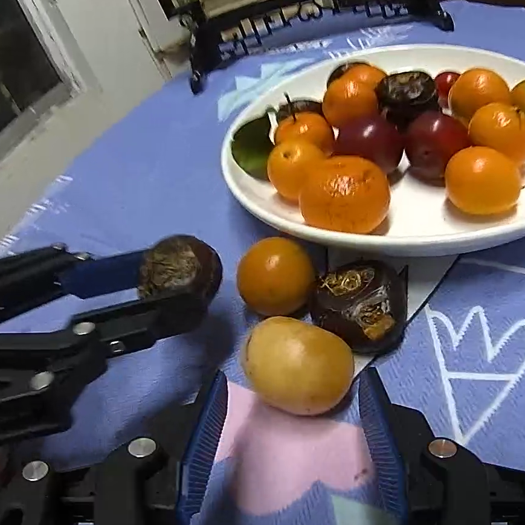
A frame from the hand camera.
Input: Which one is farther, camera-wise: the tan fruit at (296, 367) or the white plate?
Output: the white plate
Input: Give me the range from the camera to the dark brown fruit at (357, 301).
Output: ~15.0 centimeters
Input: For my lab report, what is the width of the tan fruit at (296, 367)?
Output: ~4.1 centimeters
